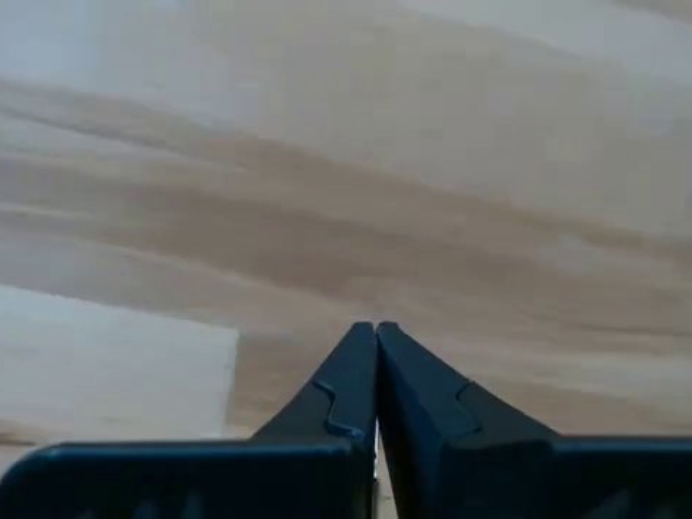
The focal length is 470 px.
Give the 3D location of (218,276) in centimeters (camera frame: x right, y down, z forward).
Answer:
(-3.6, 0.5, 13.1)

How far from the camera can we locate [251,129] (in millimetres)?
119

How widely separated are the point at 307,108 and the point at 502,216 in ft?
0.20

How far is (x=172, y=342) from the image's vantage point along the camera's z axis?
136mm

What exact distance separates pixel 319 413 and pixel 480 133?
0.296 ft

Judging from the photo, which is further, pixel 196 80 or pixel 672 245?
pixel 672 245

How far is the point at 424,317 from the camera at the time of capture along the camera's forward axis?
14.0 cm

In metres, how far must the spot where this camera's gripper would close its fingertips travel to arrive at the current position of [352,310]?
0.03

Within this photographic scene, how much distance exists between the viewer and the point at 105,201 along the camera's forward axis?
12.2 centimetres

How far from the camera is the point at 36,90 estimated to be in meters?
0.11

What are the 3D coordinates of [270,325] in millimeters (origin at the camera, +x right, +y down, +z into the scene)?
(-22, 19, 137)

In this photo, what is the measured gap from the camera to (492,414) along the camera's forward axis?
0.212ft

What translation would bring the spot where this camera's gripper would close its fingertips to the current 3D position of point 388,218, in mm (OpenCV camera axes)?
(3, -30, 20)

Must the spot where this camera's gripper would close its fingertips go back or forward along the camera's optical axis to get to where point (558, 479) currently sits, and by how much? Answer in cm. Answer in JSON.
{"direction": "back", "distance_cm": 7.3}

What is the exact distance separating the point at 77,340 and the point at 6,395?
0.098ft

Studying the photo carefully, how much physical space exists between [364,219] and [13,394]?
117 millimetres

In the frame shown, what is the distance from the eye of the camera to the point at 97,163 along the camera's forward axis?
119mm

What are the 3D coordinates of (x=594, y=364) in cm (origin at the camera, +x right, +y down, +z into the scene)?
(8.0, 3.3, 15.0)

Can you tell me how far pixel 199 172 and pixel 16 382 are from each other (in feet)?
0.28

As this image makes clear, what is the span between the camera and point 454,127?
12.3cm

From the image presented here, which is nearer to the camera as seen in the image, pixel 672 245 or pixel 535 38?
pixel 535 38

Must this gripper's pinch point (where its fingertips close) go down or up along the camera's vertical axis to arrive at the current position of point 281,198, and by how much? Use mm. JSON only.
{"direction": "up", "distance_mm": 35}

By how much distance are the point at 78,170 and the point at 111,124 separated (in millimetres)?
15

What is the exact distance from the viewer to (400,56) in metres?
0.12
